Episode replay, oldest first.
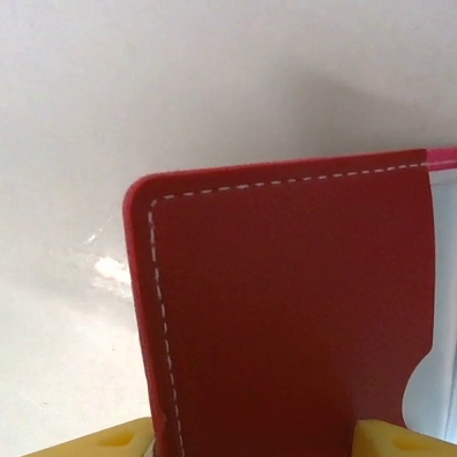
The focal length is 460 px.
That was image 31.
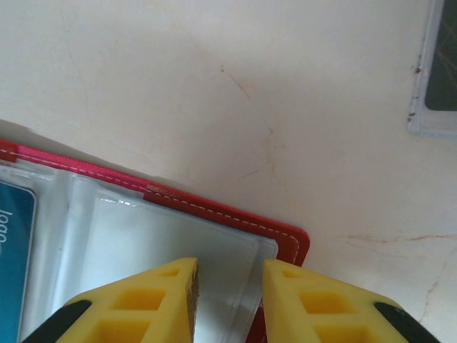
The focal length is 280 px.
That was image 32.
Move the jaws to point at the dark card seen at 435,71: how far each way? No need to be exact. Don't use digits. right: six centimetres, up: six centimetres
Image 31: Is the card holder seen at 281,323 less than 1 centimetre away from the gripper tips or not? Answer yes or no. no
